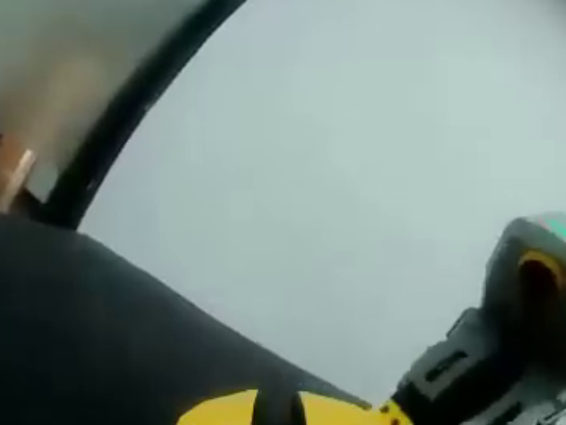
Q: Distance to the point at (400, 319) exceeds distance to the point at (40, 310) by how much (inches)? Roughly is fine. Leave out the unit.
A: 15
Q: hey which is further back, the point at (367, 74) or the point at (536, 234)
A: point at (367, 74)
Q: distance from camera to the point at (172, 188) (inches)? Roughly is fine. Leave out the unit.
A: 23
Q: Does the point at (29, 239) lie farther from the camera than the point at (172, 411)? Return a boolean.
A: True
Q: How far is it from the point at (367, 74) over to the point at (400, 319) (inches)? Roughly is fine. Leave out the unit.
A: 19
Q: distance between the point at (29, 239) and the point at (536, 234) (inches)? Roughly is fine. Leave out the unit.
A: 18
